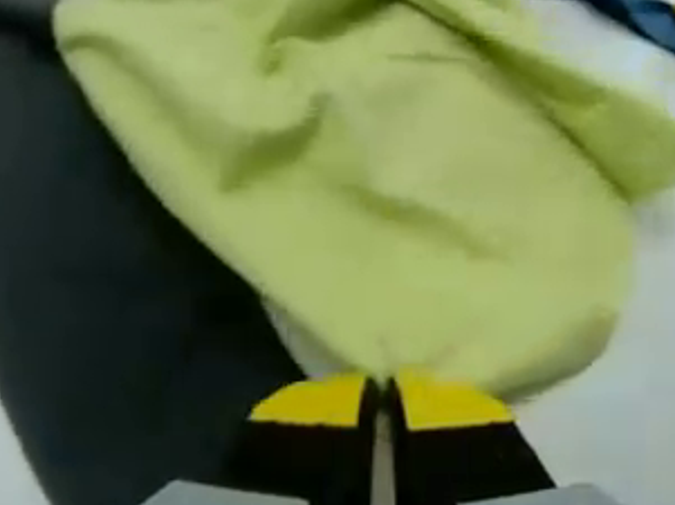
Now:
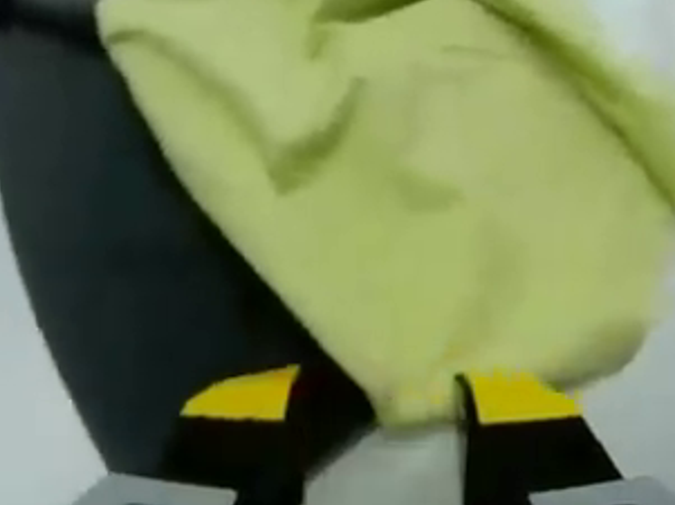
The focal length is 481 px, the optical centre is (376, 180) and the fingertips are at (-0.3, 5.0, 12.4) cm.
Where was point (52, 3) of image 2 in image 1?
[16, 1]
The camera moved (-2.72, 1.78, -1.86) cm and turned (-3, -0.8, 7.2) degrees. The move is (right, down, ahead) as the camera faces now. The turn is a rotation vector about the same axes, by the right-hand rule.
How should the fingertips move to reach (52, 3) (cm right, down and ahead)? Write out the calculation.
In image 1: (16, 1)
Lens distortion: too large to triangulate
Depth ≈ 21.5 cm
Right of the camera ≈ -18.6 cm
Down from the camera ≈ -10.1 cm
Offset = (right, down, depth) - fingertips = (-18.6, -10.1, 21.5) - (-0.3, 5.0, 12.4) = (-18.3, -15.1, 9.1) cm
Between the fingers? no
